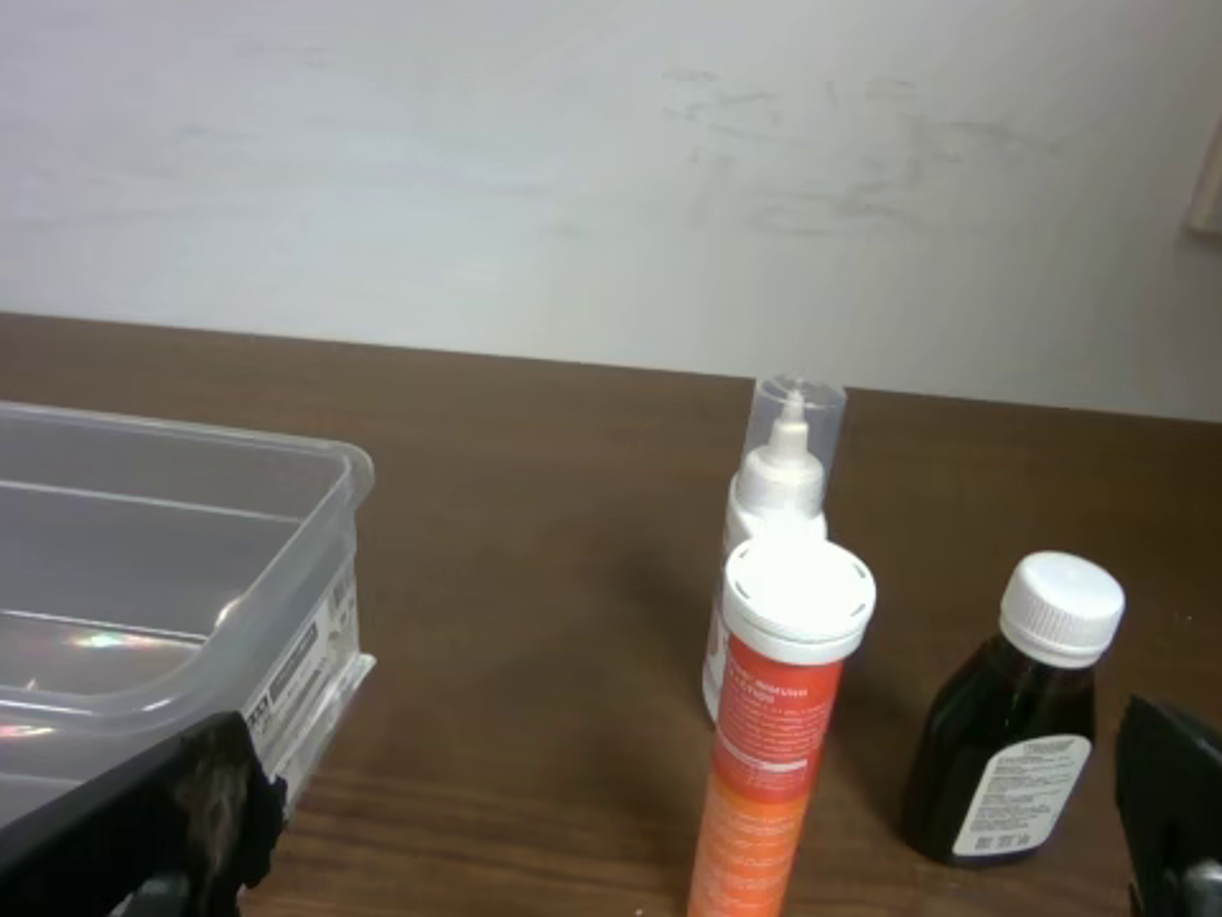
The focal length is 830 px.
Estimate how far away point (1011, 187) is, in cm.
55.6
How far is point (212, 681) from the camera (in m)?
0.198
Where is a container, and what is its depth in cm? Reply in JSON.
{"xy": [105, 584], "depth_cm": 33.1}
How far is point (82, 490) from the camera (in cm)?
31.0
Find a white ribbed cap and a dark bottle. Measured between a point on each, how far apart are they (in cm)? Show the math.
White ribbed cap: at (1065, 599), depth ≈ 22.8 cm
Dark bottle: at (1004, 750), depth ≈ 24.7 cm
Offset across the image ≈ 4.9 cm
Depth offset = 24.7 − 22.8 = 1.9 cm
Straight-line distance = √(offset across the image² + depth offset²) = √(4.9² + 1.9²) = 5.3 cm
